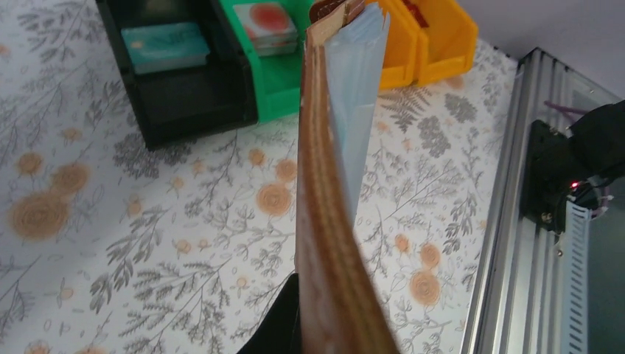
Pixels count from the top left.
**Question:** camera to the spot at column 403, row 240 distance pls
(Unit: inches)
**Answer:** around 15.3 in

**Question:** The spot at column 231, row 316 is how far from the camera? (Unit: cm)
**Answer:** around 30.2 cm

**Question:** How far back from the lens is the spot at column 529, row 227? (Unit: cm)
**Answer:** around 45.2 cm

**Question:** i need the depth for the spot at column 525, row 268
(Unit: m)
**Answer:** around 0.420 m

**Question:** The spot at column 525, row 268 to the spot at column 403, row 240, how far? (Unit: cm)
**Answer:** around 18.0 cm

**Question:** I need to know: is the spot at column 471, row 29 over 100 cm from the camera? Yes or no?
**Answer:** no

